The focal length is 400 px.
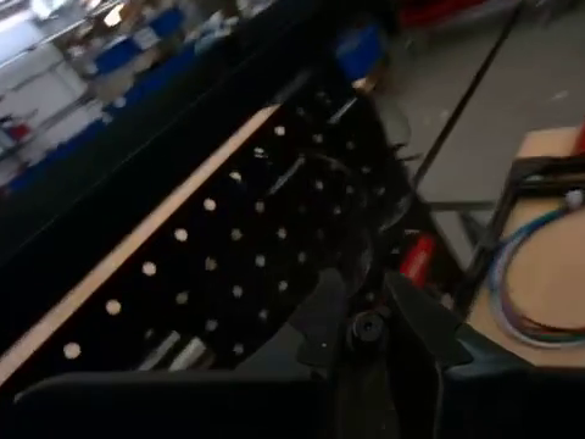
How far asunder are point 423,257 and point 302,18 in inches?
11.01

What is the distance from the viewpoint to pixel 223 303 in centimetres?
31.1

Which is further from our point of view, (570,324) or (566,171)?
(566,171)

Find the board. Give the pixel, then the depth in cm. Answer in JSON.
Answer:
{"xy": [230, 261], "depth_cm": 31.7}

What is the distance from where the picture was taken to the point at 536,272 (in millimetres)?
480

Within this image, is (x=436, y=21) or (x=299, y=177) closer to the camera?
(x=299, y=177)

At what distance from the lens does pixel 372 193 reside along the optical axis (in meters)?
0.41

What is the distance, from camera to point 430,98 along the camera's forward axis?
2.85 metres

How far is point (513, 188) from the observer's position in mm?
589

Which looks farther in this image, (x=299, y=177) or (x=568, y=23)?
(x=568, y=23)

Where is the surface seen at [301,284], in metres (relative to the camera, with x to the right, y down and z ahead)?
(0.009, 0.059, 0.356)

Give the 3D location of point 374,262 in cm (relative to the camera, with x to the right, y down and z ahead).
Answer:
(8.8, 4.6, 41.5)

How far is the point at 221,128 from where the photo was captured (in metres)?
0.21

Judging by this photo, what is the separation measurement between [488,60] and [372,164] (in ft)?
9.73

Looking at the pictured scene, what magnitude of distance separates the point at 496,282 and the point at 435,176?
5.741ft

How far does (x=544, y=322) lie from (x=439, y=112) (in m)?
2.44

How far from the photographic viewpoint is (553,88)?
6.824ft

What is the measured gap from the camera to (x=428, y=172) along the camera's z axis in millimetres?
2188
